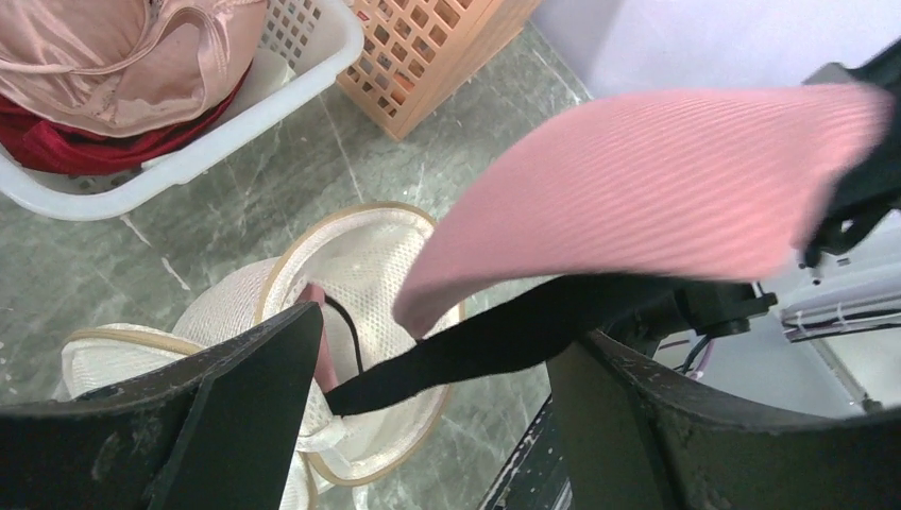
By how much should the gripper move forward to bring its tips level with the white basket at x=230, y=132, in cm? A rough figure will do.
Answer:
16 centimetres forward.
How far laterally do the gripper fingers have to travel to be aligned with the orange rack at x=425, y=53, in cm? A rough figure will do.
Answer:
2 centimetres to the left, more or less.
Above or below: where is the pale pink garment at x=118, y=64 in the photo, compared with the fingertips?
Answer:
The pale pink garment at x=118, y=64 appears above the fingertips in the photo.
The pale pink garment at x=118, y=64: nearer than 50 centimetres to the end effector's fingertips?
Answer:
yep
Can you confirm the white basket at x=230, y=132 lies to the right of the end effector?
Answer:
nope
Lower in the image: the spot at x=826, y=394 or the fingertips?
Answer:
In the image, the spot at x=826, y=394 appears lower than the fingertips.
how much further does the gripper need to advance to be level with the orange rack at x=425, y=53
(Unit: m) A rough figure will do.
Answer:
Around 0.30 metres to go.
